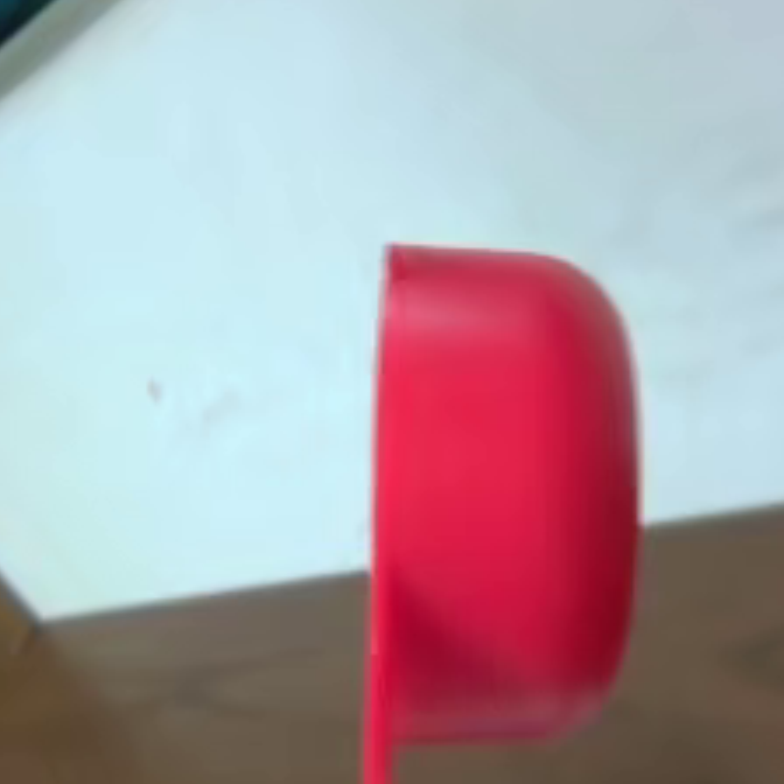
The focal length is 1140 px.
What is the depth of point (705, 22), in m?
0.429
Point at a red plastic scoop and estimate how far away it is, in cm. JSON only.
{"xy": [505, 523], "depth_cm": 9.9}
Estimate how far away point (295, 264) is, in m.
0.608
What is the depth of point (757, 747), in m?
0.443
